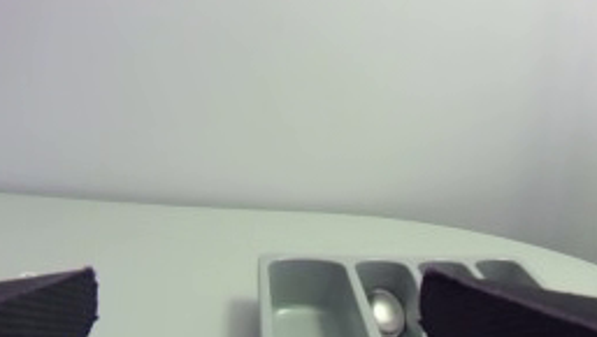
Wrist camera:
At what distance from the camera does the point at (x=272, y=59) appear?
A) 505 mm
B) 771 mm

B) 771 mm

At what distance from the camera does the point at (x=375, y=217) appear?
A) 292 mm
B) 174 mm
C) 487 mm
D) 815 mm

D) 815 mm

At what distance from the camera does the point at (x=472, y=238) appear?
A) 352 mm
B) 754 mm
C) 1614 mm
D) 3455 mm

B) 754 mm

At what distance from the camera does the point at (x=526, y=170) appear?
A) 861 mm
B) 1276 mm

A) 861 mm

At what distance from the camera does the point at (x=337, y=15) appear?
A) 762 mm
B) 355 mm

A) 762 mm

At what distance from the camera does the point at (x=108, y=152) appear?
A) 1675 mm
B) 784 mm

B) 784 mm

